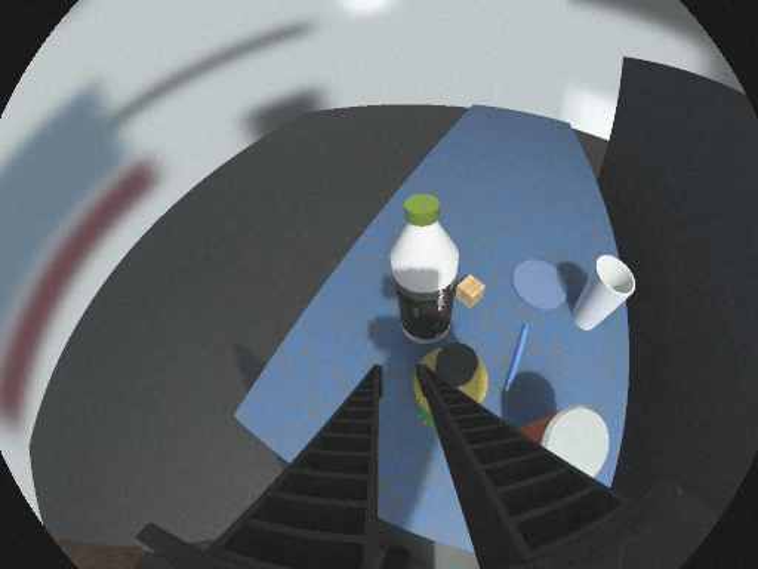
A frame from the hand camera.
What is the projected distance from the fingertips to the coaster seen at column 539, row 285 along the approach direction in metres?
roughly 0.221 meters

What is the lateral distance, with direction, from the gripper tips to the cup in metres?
right: 0.267 meters

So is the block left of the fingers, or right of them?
right

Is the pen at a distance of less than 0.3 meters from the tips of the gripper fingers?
yes

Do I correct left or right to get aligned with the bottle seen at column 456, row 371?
right

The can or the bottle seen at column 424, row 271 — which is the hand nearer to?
the bottle

